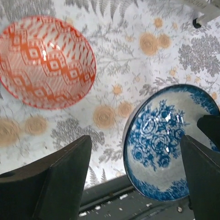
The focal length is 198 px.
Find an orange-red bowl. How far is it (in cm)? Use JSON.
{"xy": [45, 61], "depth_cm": 28.4}
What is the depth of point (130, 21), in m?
0.372
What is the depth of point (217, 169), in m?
0.083
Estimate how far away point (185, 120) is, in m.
0.237
